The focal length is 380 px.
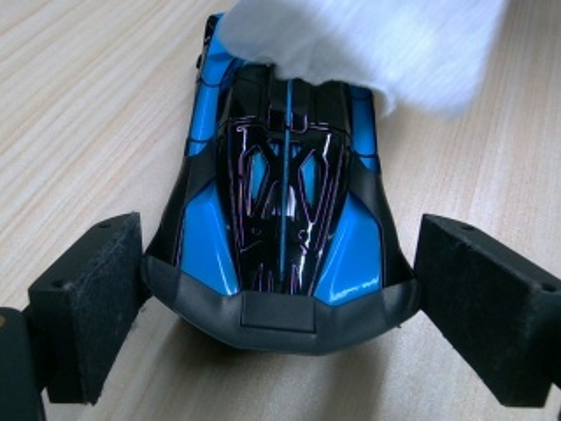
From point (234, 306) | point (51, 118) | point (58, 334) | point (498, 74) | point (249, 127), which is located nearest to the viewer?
point (58, 334)

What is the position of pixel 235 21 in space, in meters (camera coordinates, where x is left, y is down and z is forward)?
(0.013, -0.055, 0.110)

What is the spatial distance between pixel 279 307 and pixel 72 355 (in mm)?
40

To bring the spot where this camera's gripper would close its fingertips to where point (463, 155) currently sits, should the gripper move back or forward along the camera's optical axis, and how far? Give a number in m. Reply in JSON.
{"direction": "forward", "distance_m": 0.047}

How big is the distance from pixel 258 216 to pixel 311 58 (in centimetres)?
4.9

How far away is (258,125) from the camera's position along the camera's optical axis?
10.2cm

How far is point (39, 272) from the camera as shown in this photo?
0.392 ft

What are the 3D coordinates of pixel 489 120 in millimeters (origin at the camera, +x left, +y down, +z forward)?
(-90, -39, 172)

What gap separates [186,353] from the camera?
113 mm

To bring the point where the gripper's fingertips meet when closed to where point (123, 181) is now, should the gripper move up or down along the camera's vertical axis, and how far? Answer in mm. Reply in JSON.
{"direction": "up", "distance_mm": 19}

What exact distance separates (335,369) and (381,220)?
0.050m

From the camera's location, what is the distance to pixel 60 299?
2.27 inches

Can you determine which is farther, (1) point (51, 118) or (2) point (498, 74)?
(2) point (498, 74)

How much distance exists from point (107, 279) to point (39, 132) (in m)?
0.111

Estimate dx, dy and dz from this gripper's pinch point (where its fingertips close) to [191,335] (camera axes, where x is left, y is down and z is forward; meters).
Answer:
(0.026, 0.031, 0.002)

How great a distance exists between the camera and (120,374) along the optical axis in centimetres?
10.8

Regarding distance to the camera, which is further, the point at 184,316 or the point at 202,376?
the point at 202,376

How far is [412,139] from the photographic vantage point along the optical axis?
163 millimetres

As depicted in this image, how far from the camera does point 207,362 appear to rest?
11.2cm

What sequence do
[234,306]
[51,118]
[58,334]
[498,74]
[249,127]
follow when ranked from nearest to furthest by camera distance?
[58,334], [234,306], [249,127], [51,118], [498,74]

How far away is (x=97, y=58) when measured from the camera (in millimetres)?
170

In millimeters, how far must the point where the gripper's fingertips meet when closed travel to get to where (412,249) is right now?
47

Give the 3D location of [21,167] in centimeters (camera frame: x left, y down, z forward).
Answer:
(10.0, -1.7, 13.8)

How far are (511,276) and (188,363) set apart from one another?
0.284 feet

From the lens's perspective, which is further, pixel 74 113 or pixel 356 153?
pixel 74 113

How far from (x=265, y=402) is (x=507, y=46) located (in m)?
0.200

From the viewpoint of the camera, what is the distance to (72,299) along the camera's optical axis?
58 mm
